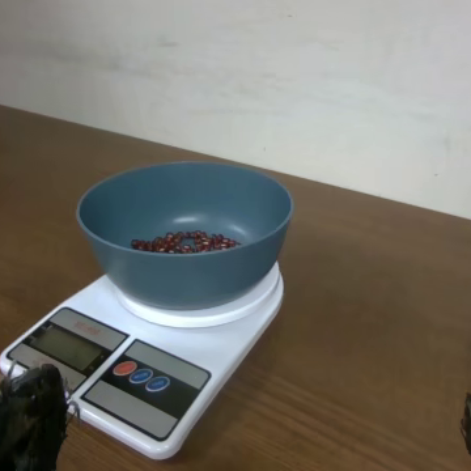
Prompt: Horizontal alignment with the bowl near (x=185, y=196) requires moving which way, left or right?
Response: Left

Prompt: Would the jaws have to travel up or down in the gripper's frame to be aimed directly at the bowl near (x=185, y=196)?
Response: Down

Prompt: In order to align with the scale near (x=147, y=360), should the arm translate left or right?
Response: Left

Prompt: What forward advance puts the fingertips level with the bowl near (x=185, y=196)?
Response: 0.319 m

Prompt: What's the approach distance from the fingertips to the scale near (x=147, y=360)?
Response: 0.163 m

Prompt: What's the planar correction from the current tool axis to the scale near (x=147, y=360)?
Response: Left 0.090 m, then down 0.134 m

